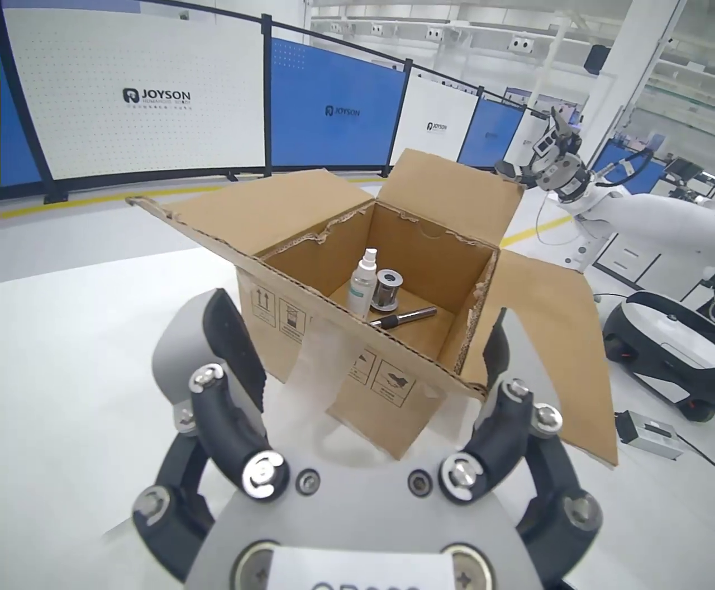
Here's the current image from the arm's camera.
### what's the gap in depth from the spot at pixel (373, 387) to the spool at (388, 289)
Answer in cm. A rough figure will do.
20 cm

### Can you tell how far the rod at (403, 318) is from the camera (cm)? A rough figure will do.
47 cm

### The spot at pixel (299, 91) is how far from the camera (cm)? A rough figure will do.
218 cm

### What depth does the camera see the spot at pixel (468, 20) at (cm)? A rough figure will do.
576 cm

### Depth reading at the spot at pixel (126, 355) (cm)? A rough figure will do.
34 cm

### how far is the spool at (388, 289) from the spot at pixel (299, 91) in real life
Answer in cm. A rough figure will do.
249 cm

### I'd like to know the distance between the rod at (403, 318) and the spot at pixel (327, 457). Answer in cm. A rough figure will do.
25 cm

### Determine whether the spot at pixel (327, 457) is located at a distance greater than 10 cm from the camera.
Yes

